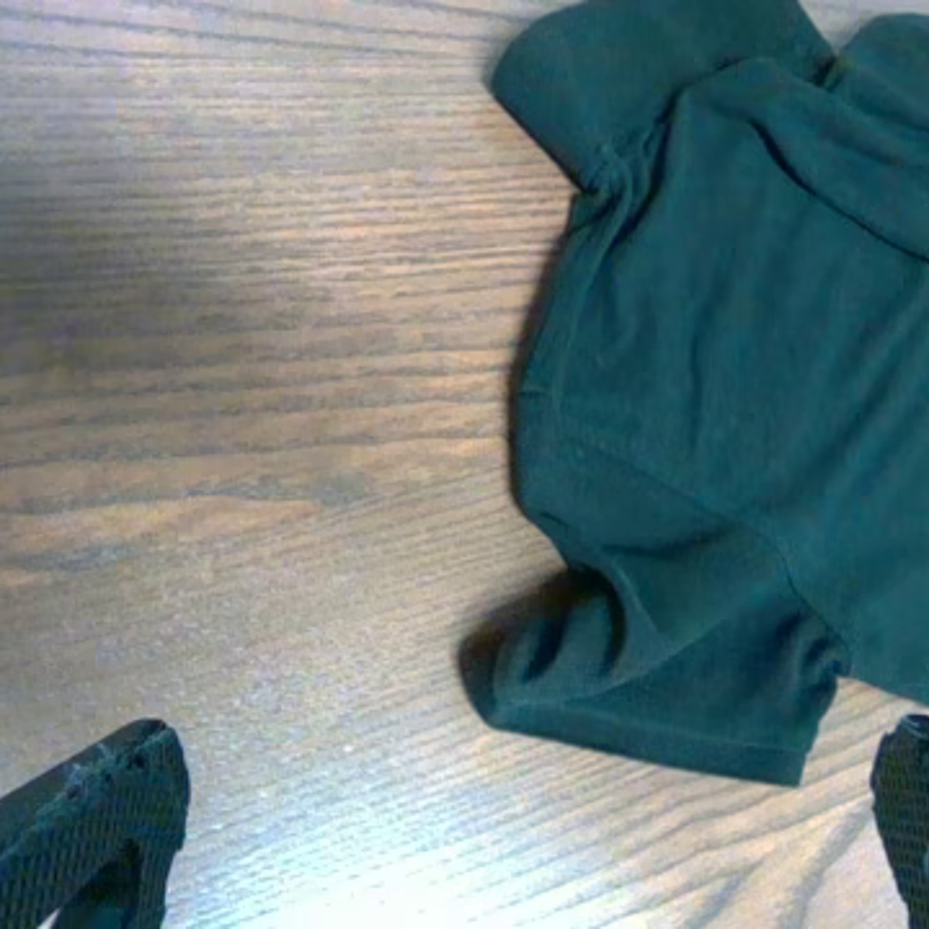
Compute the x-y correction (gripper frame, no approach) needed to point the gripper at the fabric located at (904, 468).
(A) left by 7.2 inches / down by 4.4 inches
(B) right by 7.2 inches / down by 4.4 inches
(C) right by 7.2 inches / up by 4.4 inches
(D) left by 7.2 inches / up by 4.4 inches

B

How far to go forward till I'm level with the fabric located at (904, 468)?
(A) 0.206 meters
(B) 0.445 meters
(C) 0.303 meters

C

